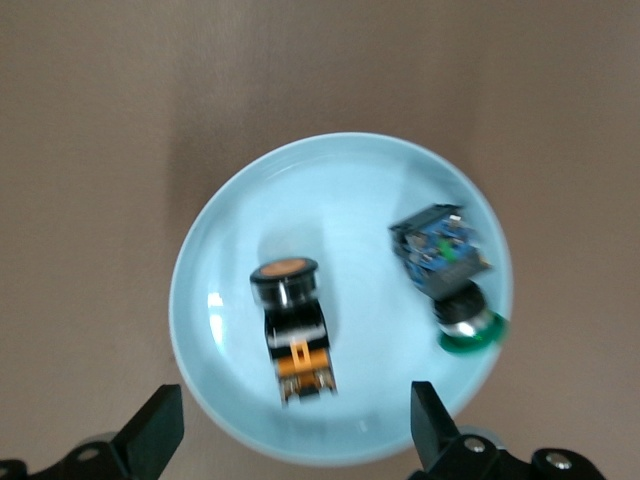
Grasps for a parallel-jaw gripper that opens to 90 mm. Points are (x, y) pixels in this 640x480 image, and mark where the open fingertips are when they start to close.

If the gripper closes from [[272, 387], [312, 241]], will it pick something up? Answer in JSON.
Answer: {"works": true}

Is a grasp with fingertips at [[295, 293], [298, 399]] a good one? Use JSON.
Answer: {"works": false, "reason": "finger_hits_object"}

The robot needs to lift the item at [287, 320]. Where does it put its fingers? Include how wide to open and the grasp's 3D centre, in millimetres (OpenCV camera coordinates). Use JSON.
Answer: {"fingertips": [[245, 329], [340, 310]], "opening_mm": 53, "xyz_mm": [-16, 42, 214]}

